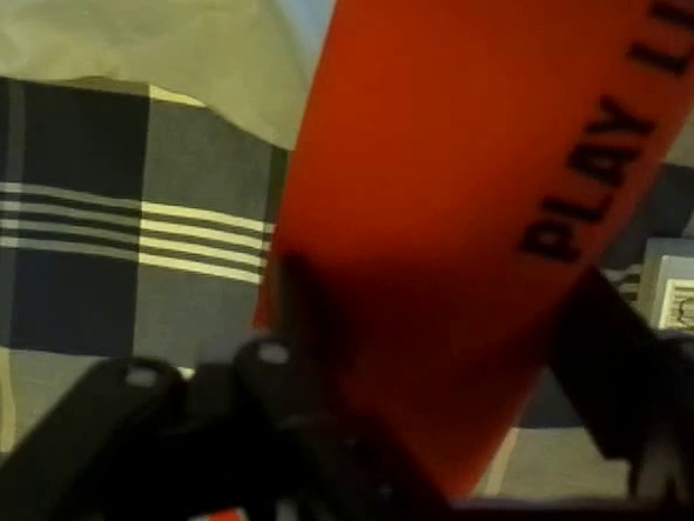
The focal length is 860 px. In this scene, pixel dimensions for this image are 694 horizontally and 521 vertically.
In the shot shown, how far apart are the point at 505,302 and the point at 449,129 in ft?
0.109

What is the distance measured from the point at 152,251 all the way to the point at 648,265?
27.7 centimetres

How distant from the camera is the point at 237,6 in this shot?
1.349 ft

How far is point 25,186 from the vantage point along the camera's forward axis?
486 mm

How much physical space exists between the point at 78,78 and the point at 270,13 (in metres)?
0.134

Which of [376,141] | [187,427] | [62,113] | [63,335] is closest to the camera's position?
[187,427]

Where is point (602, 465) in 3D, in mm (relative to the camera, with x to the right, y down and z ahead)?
(147, 118, 524)

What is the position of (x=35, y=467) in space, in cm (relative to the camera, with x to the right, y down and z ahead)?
(-3.6, 2.4, 9.7)

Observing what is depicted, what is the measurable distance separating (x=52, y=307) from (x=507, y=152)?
16.93 inches

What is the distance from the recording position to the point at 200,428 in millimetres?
115

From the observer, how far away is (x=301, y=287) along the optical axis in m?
0.151

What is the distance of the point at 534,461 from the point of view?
20.64 inches

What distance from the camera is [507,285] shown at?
0.488ft

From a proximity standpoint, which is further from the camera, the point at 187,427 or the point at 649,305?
the point at 649,305

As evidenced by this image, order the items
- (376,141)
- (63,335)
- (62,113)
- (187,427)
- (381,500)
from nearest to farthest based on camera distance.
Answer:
(381,500)
(187,427)
(376,141)
(62,113)
(63,335)

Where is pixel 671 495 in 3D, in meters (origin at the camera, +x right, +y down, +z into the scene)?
(0.037, 0.027, 0.104)

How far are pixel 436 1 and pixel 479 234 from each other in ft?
0.127

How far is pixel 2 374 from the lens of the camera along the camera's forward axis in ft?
1.723

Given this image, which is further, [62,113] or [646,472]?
[62,113]

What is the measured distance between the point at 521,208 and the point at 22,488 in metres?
0.086

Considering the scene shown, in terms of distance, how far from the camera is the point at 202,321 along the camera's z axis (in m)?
0.513

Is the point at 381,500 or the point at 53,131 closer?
the point at 381,500

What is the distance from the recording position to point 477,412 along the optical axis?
0.164 metres
